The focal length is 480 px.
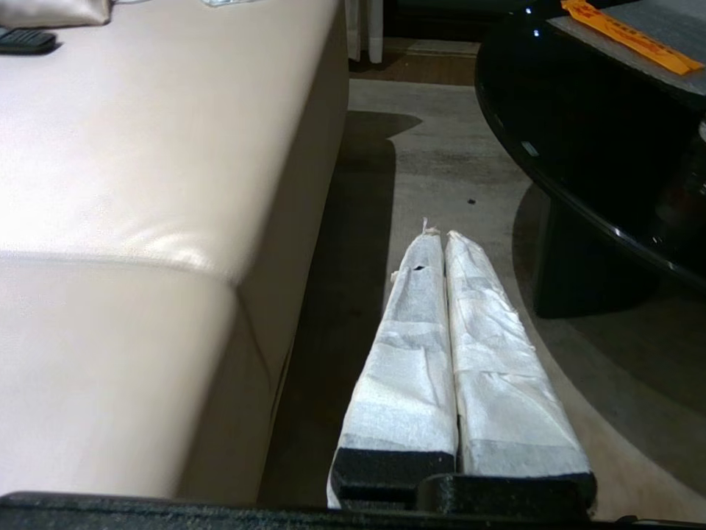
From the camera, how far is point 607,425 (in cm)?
74.6

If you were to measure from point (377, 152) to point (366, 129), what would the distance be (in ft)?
0.379

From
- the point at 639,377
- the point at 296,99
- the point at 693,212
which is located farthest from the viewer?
the point at 639,377

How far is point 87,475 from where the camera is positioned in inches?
12.15

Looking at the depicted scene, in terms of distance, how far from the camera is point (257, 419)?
1.713 feet

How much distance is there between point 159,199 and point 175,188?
0.021 meters

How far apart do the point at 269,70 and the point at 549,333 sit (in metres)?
0.666

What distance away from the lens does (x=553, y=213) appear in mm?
693

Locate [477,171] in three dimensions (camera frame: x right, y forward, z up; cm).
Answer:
(32.8, 122.4, 24.5)

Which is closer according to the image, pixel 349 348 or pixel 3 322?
pixel 3 322

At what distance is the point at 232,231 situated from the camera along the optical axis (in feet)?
1.552

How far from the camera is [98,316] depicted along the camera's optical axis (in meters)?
0.400

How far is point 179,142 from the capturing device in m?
0.561

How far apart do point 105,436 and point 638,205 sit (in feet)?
1.677

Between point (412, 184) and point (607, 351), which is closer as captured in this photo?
point (607, 351)

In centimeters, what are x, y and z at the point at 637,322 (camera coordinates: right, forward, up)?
(55.8, 87.8, -11.4)

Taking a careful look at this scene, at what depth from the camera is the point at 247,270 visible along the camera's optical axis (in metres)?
0.463

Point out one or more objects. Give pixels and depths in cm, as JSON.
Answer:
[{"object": "sofa", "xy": [110, 185], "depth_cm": 51.5}]
